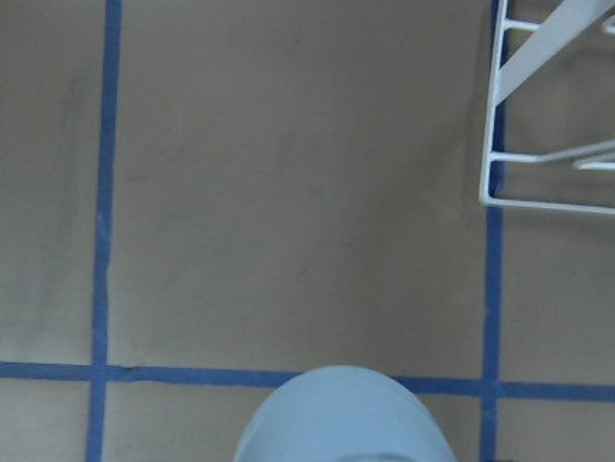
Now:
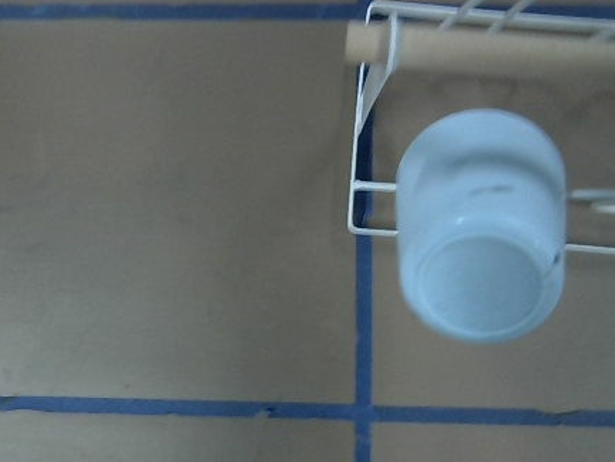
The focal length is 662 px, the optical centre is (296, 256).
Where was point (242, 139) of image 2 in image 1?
[376, 114]
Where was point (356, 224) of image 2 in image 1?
[490, 194]
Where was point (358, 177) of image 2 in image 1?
[494, 148]
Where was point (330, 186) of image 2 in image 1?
[462, 160]
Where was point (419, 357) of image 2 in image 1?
[549, 332]
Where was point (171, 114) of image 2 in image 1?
[306, 90]
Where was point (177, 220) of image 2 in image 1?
[309, 192]
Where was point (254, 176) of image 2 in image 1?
[386, 150]
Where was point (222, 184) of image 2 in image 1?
[355, 158]
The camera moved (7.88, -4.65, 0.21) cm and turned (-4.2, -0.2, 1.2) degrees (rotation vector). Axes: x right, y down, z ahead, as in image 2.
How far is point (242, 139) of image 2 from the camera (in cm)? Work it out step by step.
In image 1: (376, 114)
Lens distortion: small
With the camera's turn undone = (376, 114) rotated by (4.2, 0.2, -1.2) degrees = (376, 61)
Shift in x = 376 - 242 = 134 px
Pixels from centre = 376 - 296 = 80 px
Depth = (focal length * move right - pixels from centre * move ahead) / shift = (662 * 7.88 - 80 * 0.21) / 134 = (5216.56 - 16.8) / 134 = 5199.76 / 134 = 38.8 cm
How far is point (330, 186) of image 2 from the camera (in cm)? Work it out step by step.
In image 1: (462, 160)
Lens distortion: small
With the camera's turn undone = (462, 160) rotated by (4.2, 0.2, -1.2) degrees = (464, 106)
Shift in x = 464 - 330 = 134 px
Pixels from centre = 464 - 296 = 168 px
Depth = (focal length * move right - pixels from centre * move ahead) / shift = (662 * 7.88 - 168 * 0.21) / 134 = (5216.56 - 35.28) / 134 = 5181.28 / 134 = 38.7 cm
